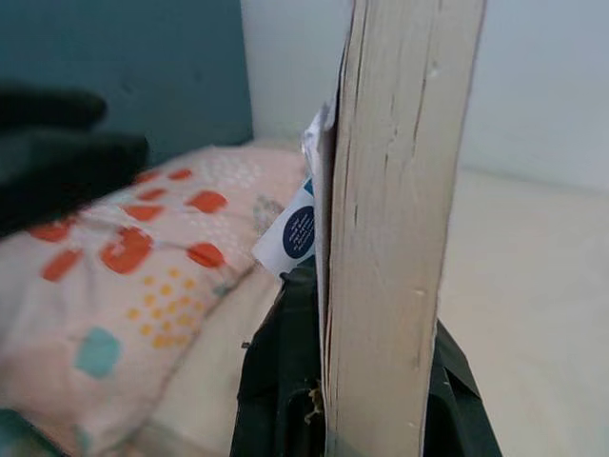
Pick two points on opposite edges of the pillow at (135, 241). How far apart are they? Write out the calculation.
Actual size: about 54.9 cm
Edges: (17, 409), (200, 149)
Apparent size = sqrt((200 - 17)^2 + (409 - 149)^2) = 318 px
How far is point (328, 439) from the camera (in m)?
0.065
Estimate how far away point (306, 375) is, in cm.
6.6
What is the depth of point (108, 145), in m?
0.123
